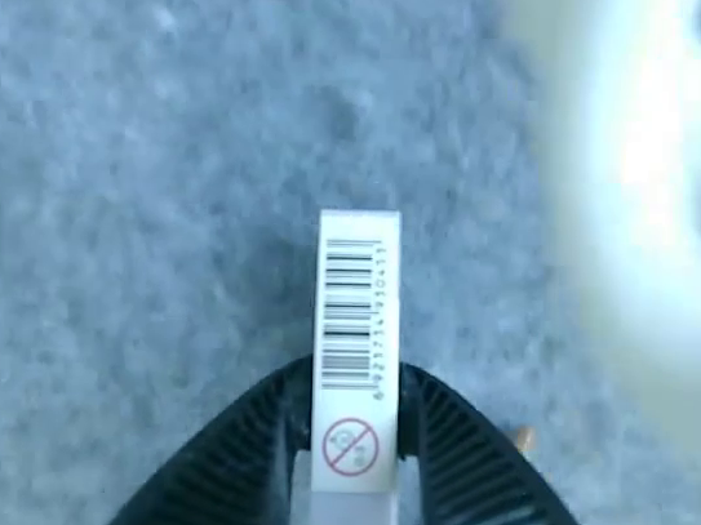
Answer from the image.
If I'm looking through this camera, how far away is the point at 292,36?
13 cm
Guess how far the point at 211,133 is from the lens.
13 cm
What depth does the camera see the point at 648,517 at?
14 cm
What distance separates the point at 545,239 from the camera?
13 cm
What depth would a depth sensor at the camera report for the point at 462,440?
10 cm
Please report the distance between the lens and the point at 114,512.
14 cm
In the actual world, the point at 211,133 is how far from the point at 136,311?
4 cm
